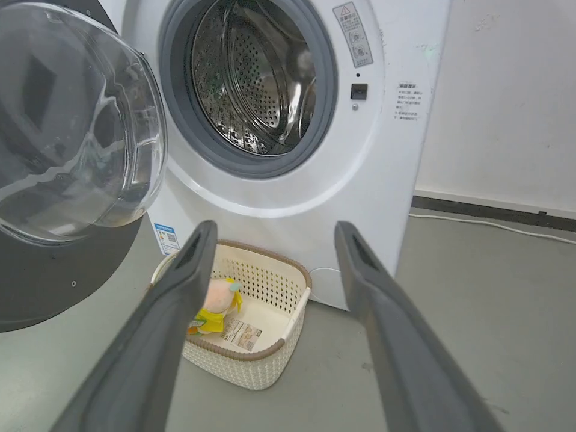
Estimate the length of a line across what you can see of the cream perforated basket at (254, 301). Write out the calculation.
True size ≈ 25.6 cm
Opposite edges: (228, 380), (271, 252)
Size in the image = √((271 − 228)² + (380 − 252)²) = 135 px
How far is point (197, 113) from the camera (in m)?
0.628
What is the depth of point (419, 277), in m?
0.761
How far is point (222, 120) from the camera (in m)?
0.725
